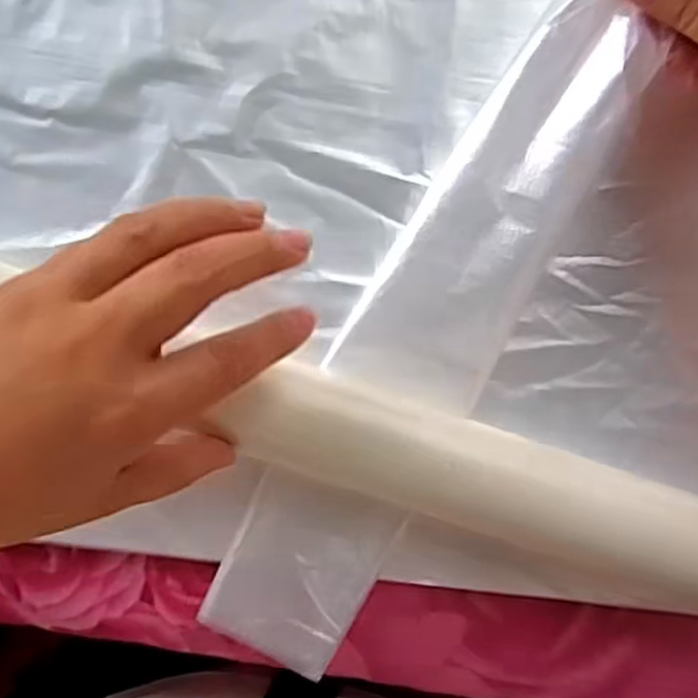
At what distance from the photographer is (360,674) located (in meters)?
0.323

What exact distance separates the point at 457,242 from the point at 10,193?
0.174m

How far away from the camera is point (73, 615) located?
316mm

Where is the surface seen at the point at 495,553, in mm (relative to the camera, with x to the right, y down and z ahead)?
(59, 84, 317)

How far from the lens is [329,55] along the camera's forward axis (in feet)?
1.032

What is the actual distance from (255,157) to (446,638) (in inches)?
8.35

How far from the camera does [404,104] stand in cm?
31.8

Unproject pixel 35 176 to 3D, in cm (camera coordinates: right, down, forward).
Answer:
(-12.3, -6.7, 30.7)

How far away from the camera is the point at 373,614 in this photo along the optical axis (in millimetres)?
320

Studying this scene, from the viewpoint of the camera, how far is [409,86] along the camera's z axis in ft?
1.046

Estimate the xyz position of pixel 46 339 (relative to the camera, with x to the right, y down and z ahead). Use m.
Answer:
(-0.082, -0.002, 0.209)

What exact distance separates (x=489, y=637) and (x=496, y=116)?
209 mm

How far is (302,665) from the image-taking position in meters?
0.298

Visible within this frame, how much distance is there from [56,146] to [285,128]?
89 mm

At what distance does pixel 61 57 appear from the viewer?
0.307 m

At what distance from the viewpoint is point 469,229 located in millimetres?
300

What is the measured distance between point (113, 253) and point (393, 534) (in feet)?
0.529

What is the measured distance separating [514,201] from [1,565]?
0.250 metres
